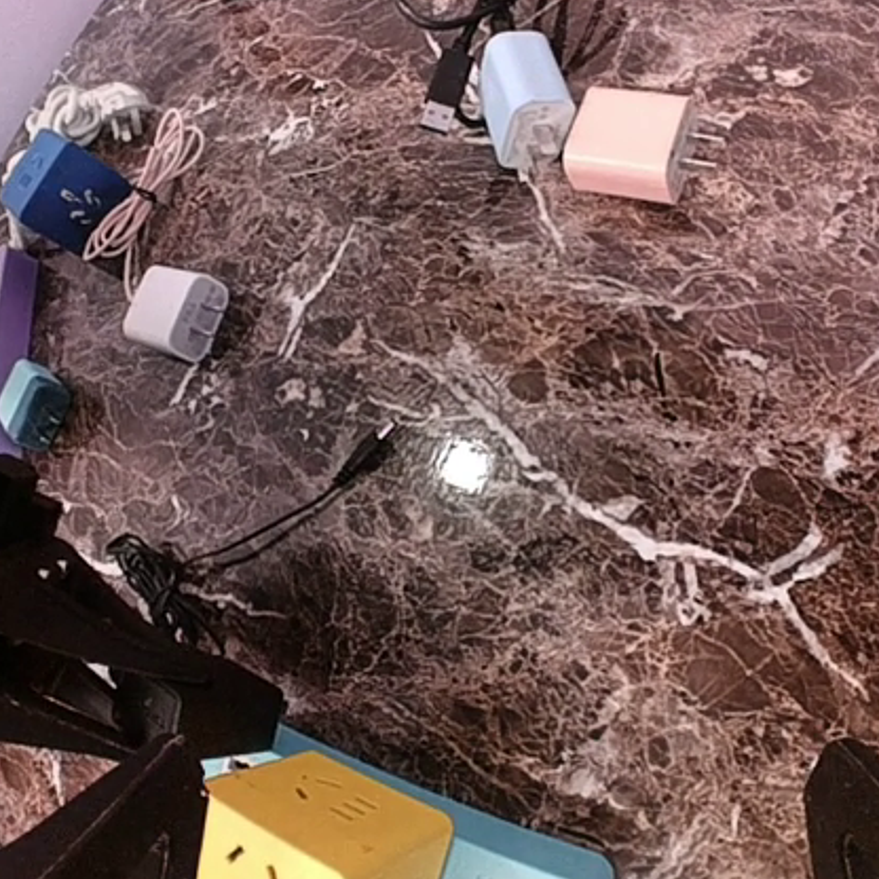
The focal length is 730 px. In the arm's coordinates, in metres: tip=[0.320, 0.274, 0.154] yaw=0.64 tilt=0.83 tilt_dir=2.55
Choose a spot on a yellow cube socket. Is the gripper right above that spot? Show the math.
Yellow cube socket: pixel (311, 844)
Going straight down, the gripper lands at: (662, 709)
Gap right in the picture ≈ -0.075 m
Gap up in the picture ≈ -0.032 m
Picture right, in the arm's axes = (cos(yaw), sin(yaw)) = (cos(0.64), sin(0.64)) = (0.802, 0.597)
Picture up, in the arm's axes = (-sin(yaw), cos(yaw)) = (-0.597, 0.802)
Move = gap right × picture right + gap up × picture up = -0.075 × (0.802, 0.597) + (-0.032) × (-0.597, 0.802) = (-0.041, -0.070) m
Target = tip + move = (0.320, 0.274) + (-0.041, -0.070) = (0.279, 0.204) m
Length of the move = √((-0.041)² + (-0.070)²) = 0.081 m
Lined up (within 0.02 m)? 0.081 ≥ 0.02, so no
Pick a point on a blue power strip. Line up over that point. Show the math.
Blue power strip: pixel (510, 875)
Going straight down, the gripper lands at: (662, 709)
Gap right in the picture ≈ -0.042 m
Gap up in the picture ≈ -0.051 m
Picture right, in the arm's axes = (cos(yaw), sin(yaw)) = (cos(0.64), sin(0.64)) = (0.802, 0.597)
Picture up, in the arm's axes = (-sin(yaw), cos(yaw)) = (-0.597, 0.802)
Move = gap right × picture right + gap up × picture up = -0.042 × (0.802, 0.597) + (-0.051) × (-0.597, 0.802) = (-0.003, -0.066) m
Target = tip + move = (0.320, 0.274) + (-0.003, -0.066) = (0.317, 0.208) m
Length of the move = √((-0.003)² + (-0.066)²) = 0.066 m
Already lined up (within 0.02 m)? 0.066 ≥ 0.02, so no
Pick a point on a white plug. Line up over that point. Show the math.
White plug: pixel (176, 309)
Going straight down, the gripper lands at: (662, 709)
Gap right in the picture ≈ -0.211 m
Gap up in the picture ≈ 0.172 m
Picture right, in the arm's axes = (cos(yaw), sin(yaw)) = (cos(0.64), sin(0.64)) = (0.802, 0.597)
Picture up, in the arm's axes = (-sin(yaw), cos(yaw)) = (-0.597, 0.802)
Move = gap right × picture right + gap up × picture up = -0.211 × (0.802, 0.597) + 0.172 × (-0.597, 0.802) = (-0.272, 0.012) m
Target = tip + move = (0.320, 0.274) + (-0.272, 0.012) = (0.048, 0.286) m
Length of the move = √((-0.272)² + 0.012²) = 0.272 m
Already lined up (within 0.02 m)? 0.272 ≥ 0.02, so no
